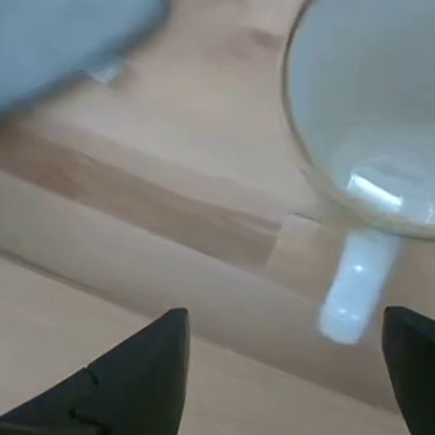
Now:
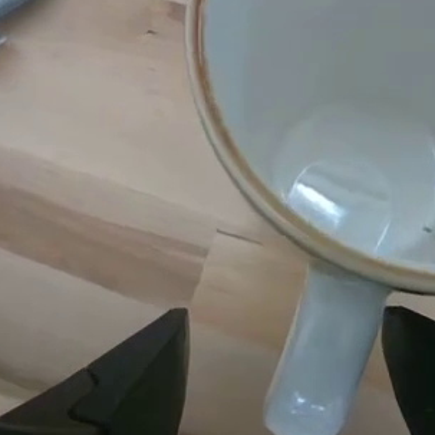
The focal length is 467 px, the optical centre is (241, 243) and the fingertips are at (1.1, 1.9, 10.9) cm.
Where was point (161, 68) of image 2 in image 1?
[248, 85]
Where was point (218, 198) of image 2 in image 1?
[289, 186]
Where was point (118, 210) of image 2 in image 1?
[212, 194]
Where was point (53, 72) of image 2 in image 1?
[165, 89]
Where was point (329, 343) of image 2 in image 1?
[360, 272]
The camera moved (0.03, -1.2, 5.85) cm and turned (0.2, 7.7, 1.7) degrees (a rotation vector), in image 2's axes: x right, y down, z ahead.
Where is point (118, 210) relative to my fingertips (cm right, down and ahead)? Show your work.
Same point in image 1: (212, 194)
Lens distortion: small
Without the rotation = (212, 194) rotated by (-0.2, -7.7, -1.7) degrees = (147, 197)
Parallax in x = 147 − 118 = 29 px
Pixels from centre = 147 − 241 = -94 px
Depth = (focal length × move right − pixels from centre × move ahead) ÷ parallax = (467 × 0.03 − (-94) × 5.85) ÷ 29 = (14.01 − (-549.9)) ÷ 29 = 563.91 ÷ 29 = 19.4 cm
Right of the camera = (x − centre x) × depth ÷ focal length = (118 − 241) × 19.4 ÷ 467 = -5.1 cm
Down from the camera = (y − centre y) × depth ÷ focal length = (210 − 243) × 19.4 ÷ 467 = -1.4 cm
From the fingertips = (right, down, depth) − fingertips = (-5.1, -1.4, 19.4) − (1.1, 1.9, 10.9) = (-6.2, -3.3, 8.5) cm
Between the fingers? no
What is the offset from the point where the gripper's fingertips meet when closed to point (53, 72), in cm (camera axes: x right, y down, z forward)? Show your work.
Same point in image 1: (165, 89)
Lens distortion: small
Without the rotation = (165, 89) rotated by (-0.2, -7.7, -1.7) degrees = (94, 89)
Parallax in x = 94 − 53 = 41 px
Pixels from centre = 94 − 241 = -147 px
Depth = (focal length × move right − pixels from centre × move ahead) ÷ parallax = (467 × 0.03 − (-147) × 5.85) ÷ 41 = (14.01 − (-859.95)) ÷ 41 = 873.96 ÷ 41 = 21.3 cm
Right of the camera = (x − centre x) × depth ÷ focal length = (53 − 241) × 21.3 ÷ 467 = -8.6 cm
Down from the camera = (y − centre y) × depth ÷ focal length = (72 − 243) × 21.3 ÷ 467 = -7.8 cm
From the fingertips = (right, down, depth) − fingertips = (-8.6, -7.8, 21.3) − (1.1, 1.9, 10.9) = (-9.7, -9.7, 10.4) cm
Between the fingers? no
